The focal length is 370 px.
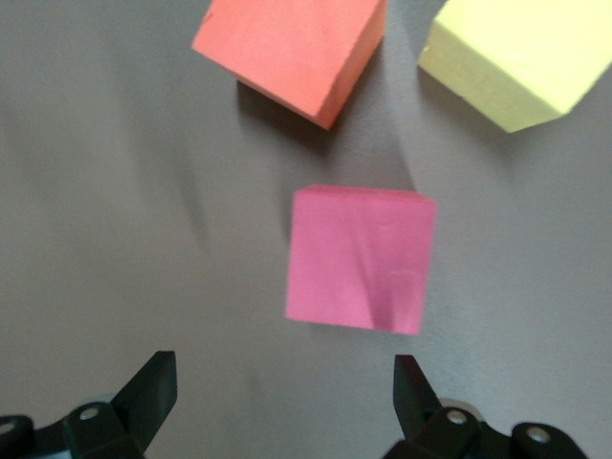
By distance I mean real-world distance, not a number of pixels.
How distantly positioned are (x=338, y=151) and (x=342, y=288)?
8.6cm

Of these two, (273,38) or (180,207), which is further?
(180,207)

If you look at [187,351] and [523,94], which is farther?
[187,351]

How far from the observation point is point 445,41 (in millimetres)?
155

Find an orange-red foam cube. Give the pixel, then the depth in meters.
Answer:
[292,53], 0.153 meters

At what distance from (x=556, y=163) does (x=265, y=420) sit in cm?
23.7

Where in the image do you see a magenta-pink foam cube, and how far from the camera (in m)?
(359, 259), 0.163 m

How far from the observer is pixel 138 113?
0.746 ft

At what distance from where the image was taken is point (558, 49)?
13.8cm

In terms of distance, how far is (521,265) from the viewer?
210mm

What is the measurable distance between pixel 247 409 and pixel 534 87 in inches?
9.63

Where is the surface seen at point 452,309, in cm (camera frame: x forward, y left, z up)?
(22.0, -8.5, -4.5)

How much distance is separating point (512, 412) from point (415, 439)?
0.584 feet

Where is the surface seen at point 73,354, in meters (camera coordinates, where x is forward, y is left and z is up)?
(0.265, 0.170, -0.087)

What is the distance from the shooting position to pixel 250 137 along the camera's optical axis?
0.721 feet

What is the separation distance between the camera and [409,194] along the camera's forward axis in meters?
0.193

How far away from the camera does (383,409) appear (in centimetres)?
23.7

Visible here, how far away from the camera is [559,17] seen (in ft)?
0.448
